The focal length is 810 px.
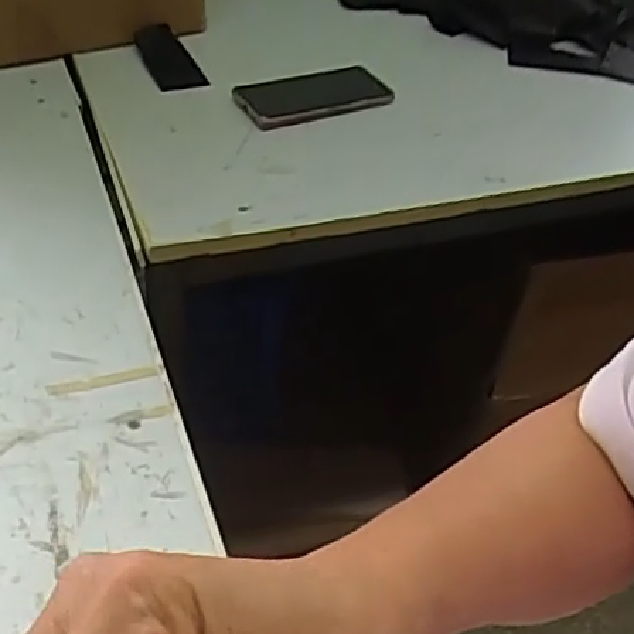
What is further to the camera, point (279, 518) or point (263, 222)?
point (279, 518)

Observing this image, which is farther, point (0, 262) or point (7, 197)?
point (7, 197)

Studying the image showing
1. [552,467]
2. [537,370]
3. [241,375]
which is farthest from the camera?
[241,375]

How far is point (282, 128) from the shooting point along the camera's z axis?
2.728 feet

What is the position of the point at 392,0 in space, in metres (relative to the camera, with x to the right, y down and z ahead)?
(0.098, -0.417, 1.099)

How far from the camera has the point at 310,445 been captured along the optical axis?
1271 mm

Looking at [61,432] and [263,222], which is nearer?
[61,432]

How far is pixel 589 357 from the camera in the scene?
1051 mm

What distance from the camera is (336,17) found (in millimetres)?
1056

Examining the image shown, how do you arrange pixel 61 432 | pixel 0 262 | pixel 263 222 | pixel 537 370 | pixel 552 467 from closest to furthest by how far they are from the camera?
pixel 552 467, pixel 61 432, pixel 0 262, pixel 263 222, pixel 537 370

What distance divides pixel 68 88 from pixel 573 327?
2.143 ft

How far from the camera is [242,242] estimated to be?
70.5 centimetres

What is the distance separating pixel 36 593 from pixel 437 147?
1.978 ft

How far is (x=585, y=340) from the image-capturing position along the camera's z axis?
3.408 ft

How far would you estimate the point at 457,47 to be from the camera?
101.5cm

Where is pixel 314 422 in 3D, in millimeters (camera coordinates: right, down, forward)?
(-4, 164, 1263)

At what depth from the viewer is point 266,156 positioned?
0.785 meters

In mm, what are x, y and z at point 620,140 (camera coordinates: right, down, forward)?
(343, -199, 958)

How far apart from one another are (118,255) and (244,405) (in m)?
0.593

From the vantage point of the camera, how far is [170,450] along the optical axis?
1.704ft

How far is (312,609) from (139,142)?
655 millimetres

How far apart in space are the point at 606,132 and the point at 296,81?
0.360 m

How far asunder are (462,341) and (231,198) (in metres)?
0.566
